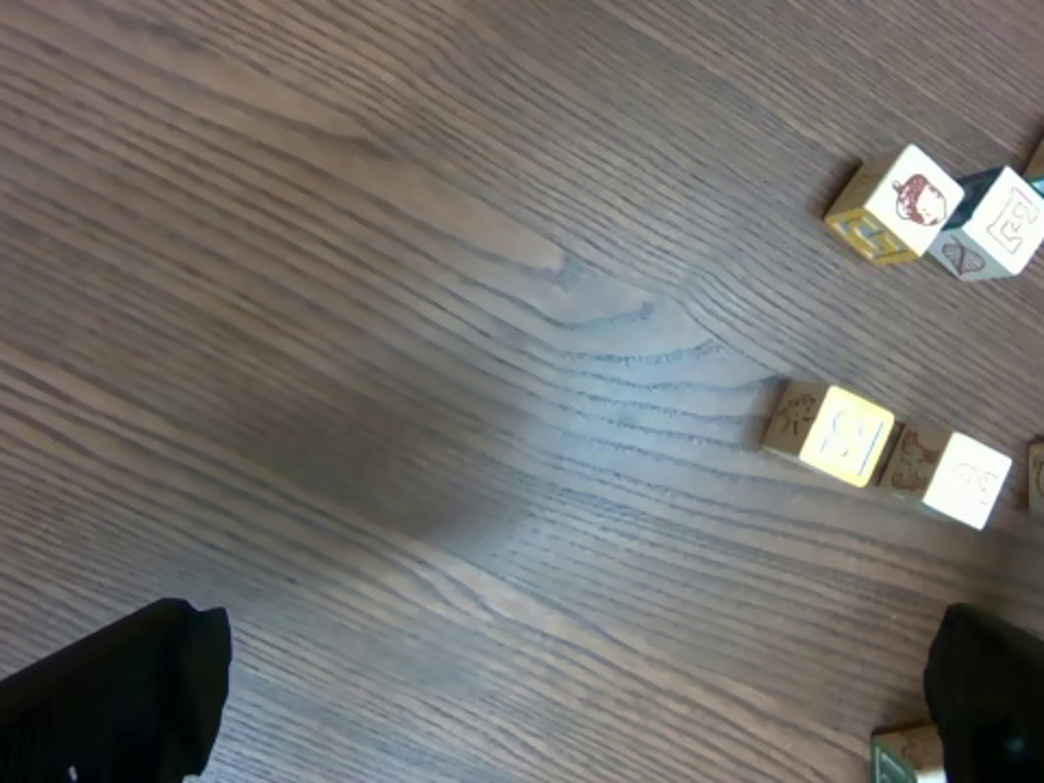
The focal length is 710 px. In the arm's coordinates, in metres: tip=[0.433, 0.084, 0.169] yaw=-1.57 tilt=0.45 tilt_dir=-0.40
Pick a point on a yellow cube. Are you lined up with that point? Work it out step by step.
Yellow cube: pixel (831, 427)
Where the gripper would land: (463, 462)
Error right in the image ~ 0.133 m
Error up in the image ~ 0.015 m
Image right, in the arm's axes = (cos(yaw), sin(yaw)) = (cos(-1.57), sin(-1.57)) = (0.001, -1.000)
Image up, in the arm's axes = (-sin(yaw), cos(yaw)) = (1.000, 0.001)
Move = error right * image right + error up * image up = 0.133 * (0.001, -1.000) + 0.015 * (1.000, 0.001) = (0.015, -0.133) m
Target = tip + move = (0.433, 0.084) + (0.015, -0.133) = (0.448, -0.049) m
Length of the move = sqrt(0.015**2 + (-0.133)**2) = 0.134 m
Lined up (within 0.02 m)? 0.134 >= 0.02, so no
